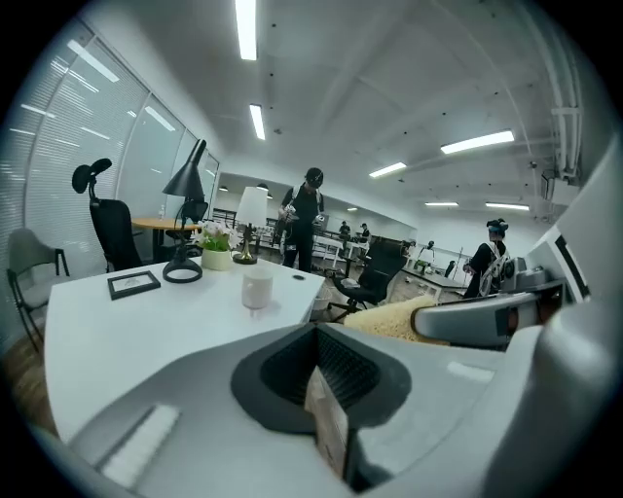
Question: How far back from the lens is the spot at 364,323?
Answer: 5.1 in

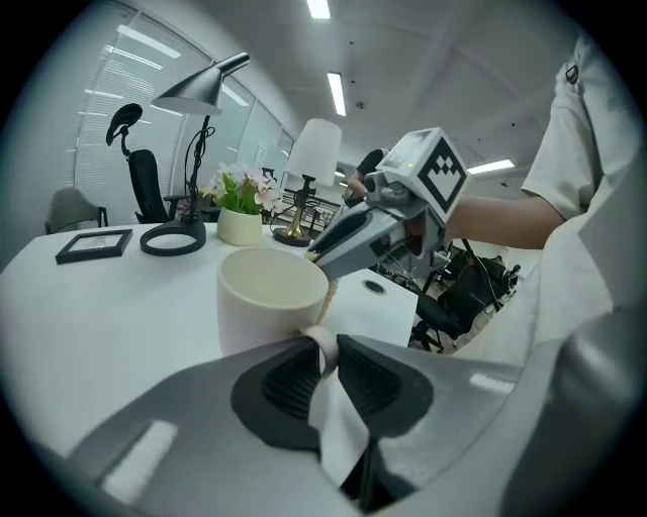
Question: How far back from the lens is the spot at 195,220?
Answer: 13.3 in

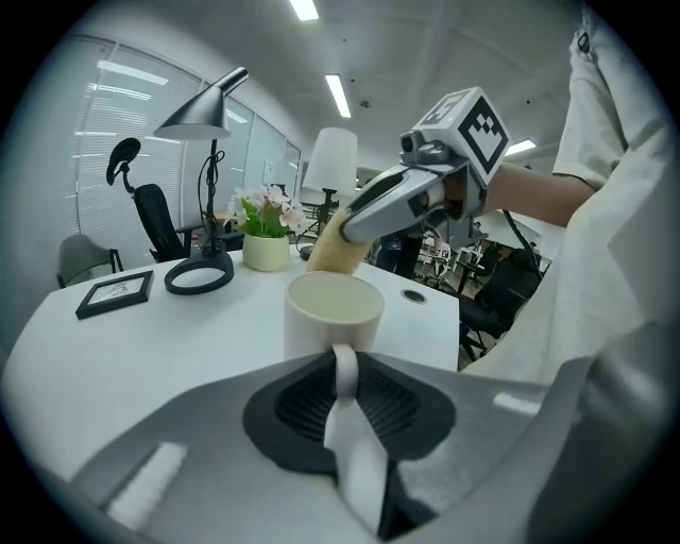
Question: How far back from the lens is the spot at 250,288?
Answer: 10.8 in

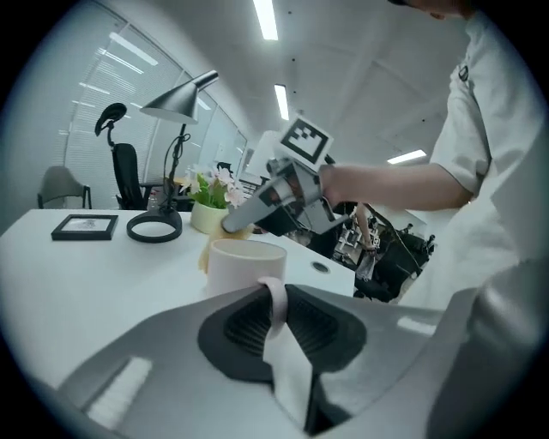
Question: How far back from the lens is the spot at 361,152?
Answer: 127.0 in

